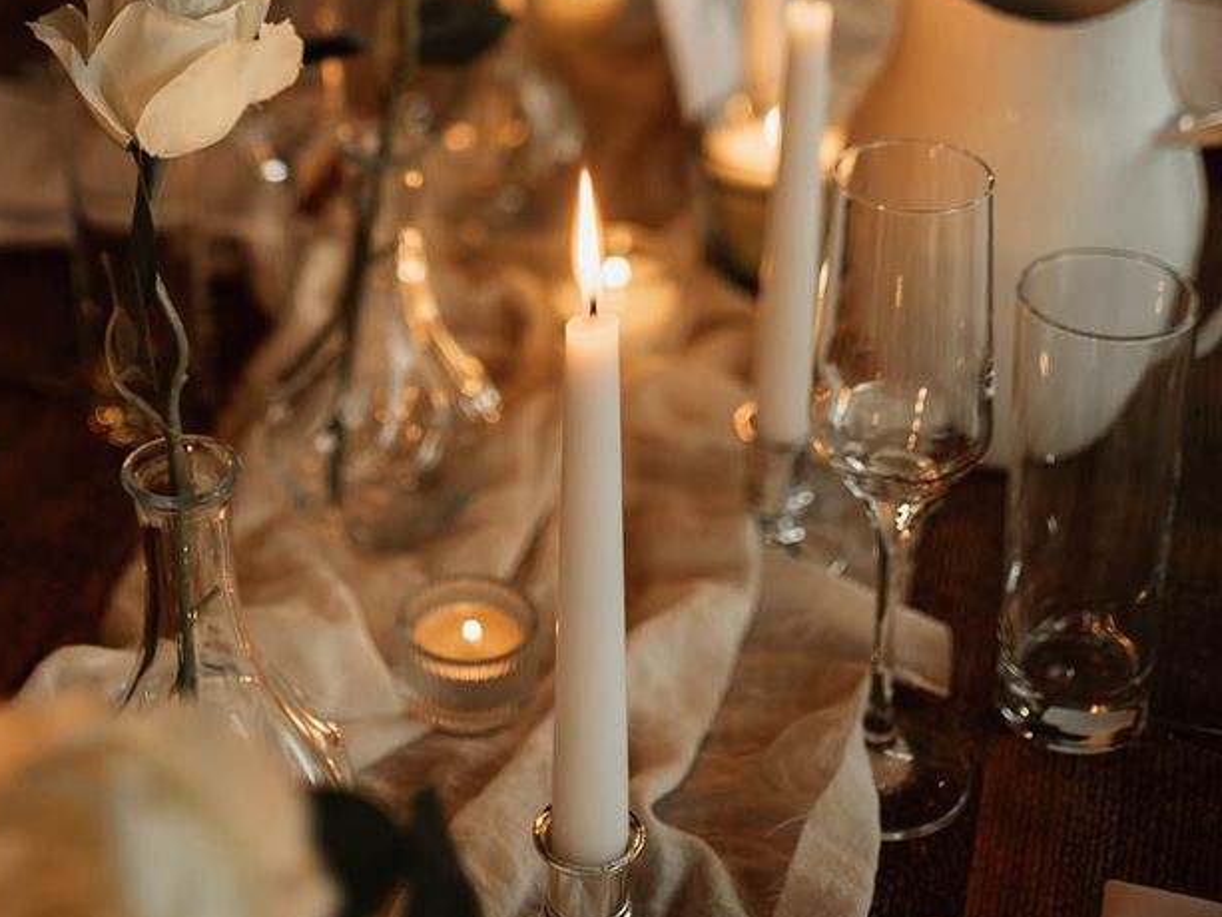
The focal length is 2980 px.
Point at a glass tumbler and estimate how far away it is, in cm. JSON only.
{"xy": [1089, 493], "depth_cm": 96.0}
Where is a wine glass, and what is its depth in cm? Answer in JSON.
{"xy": [908, 399], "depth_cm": 93.3}
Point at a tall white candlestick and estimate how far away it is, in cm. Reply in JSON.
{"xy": [593, 579], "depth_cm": 80.4}
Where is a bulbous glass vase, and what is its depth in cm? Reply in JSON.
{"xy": [385, 385], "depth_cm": 109.7}
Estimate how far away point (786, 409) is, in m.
1.044
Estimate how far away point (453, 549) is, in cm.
104.8
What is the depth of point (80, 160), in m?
1.108
